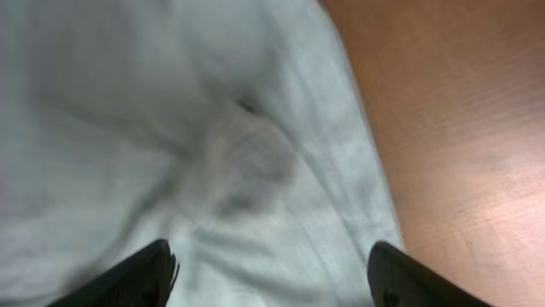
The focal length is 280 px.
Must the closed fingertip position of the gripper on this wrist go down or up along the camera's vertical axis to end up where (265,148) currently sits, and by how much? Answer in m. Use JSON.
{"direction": "up", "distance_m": 0.037}

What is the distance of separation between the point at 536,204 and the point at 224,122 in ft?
0.52

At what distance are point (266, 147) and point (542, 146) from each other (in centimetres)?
12.7

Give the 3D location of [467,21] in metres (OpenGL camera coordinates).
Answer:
(0.084, 0.056, -0.116)

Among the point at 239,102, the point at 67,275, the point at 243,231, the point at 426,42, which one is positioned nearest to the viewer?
the point at 426,42

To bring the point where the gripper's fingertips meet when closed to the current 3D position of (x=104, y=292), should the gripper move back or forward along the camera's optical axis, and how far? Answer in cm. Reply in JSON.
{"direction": "back", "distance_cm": 3.6}

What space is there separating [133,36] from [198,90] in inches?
1.83

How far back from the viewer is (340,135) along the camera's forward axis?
140 millimetres

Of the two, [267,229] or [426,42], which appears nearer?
[426,42]

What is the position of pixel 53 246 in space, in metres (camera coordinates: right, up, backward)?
(-0.163, -0.070, -0.205)

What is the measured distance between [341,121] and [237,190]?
7.1cm

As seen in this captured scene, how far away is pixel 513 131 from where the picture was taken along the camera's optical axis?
0.12 meters

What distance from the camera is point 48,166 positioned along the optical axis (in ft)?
0.61

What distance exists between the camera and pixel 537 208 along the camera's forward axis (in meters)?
0.13

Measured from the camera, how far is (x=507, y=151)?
127 mm

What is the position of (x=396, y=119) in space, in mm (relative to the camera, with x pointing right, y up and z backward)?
(61, 16, -133)

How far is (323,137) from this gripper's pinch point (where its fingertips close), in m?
0.07

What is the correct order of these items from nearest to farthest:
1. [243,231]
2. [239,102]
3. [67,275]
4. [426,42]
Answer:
1. [426,42]
2. [239,102]
3. [243,231]
4. [67,275]

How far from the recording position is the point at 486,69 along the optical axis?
11.9cm

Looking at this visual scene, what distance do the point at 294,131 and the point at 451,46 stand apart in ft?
0.26

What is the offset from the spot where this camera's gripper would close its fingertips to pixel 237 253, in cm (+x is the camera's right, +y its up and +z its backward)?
(-2.0, -2.9, -7.8)

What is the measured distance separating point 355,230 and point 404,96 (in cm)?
7.5

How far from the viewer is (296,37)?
0.13 meters

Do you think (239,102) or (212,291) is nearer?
(239,102)

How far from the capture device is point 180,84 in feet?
0.49

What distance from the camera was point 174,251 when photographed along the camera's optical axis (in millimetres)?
183

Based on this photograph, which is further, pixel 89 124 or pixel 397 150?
pixel 89 124
